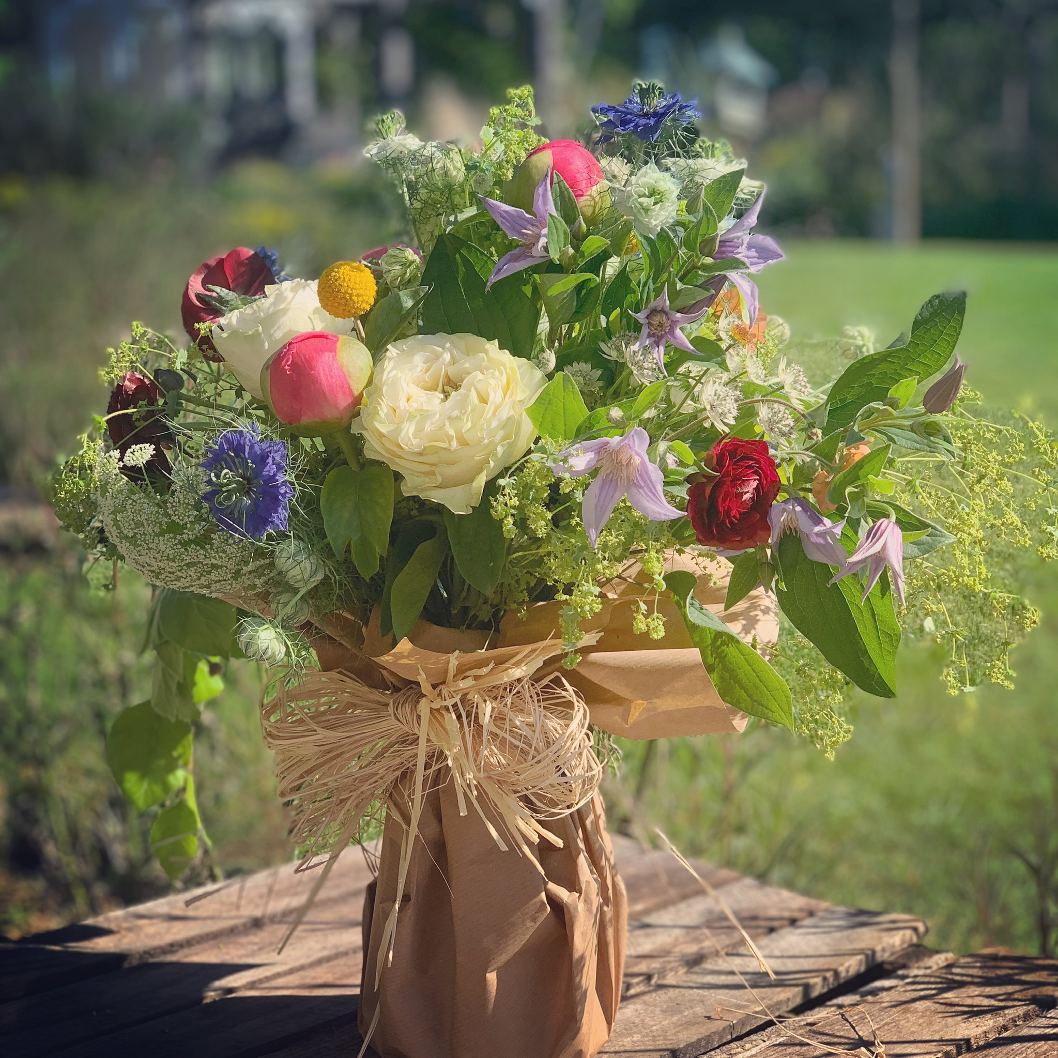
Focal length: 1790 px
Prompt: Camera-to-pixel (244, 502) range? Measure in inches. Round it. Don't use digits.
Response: Thirty-six inches

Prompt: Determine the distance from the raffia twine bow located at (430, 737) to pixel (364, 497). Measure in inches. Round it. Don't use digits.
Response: Six inches

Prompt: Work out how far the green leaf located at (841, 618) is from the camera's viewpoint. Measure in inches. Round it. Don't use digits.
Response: Thirty-six inches

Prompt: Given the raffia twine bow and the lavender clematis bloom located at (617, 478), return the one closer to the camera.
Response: The lavender clematis bloom

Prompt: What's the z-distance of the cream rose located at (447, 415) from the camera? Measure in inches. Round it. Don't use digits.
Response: Thirty-five inches

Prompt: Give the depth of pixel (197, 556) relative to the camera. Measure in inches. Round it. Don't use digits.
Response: Thirty-seven inches

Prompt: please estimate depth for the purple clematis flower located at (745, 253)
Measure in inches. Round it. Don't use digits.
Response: Thirty-seven inches

